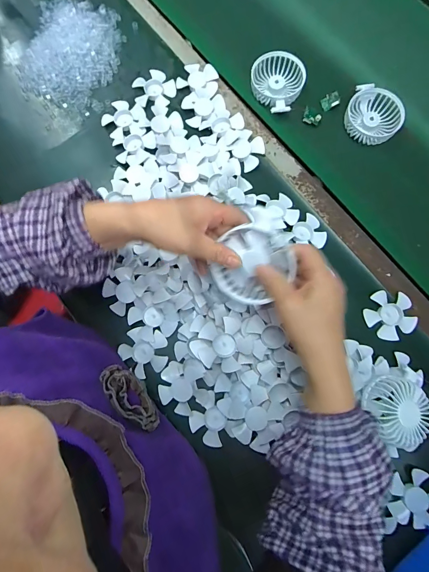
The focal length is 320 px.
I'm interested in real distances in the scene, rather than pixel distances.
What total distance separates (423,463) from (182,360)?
36.5cm

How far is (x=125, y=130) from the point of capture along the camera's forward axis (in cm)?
53.7

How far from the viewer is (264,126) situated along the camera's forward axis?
549mm

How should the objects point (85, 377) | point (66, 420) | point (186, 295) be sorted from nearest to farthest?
point (66, 420)
point (85, 377)
point (186, 295)

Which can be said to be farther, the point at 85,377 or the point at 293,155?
the point at 293,155

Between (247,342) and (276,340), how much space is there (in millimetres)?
39

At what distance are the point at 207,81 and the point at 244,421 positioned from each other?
1.804ft

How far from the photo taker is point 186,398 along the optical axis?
17.47 inches

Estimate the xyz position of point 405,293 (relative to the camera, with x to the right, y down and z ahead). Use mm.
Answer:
(285, 12, 480)

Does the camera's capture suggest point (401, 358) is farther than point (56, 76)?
No

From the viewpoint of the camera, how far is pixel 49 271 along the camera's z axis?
33.5 cm

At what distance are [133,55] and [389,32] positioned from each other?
0.481m

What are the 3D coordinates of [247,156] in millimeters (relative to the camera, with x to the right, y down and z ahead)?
(54, -210, 524)

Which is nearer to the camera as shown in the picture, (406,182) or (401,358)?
(401,358)

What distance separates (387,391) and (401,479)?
130 millimetres

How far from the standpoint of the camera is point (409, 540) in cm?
41.2

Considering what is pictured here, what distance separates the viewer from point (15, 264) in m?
0.335

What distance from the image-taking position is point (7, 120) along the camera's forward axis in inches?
22.13

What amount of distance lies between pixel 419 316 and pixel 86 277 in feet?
1.516

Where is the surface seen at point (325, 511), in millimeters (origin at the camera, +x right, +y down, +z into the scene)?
(99, 202, 287)

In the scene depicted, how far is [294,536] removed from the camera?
0.301 m

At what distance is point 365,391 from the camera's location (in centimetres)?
42.9

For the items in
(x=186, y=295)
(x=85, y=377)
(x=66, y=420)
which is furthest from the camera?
(x=186, y=295)
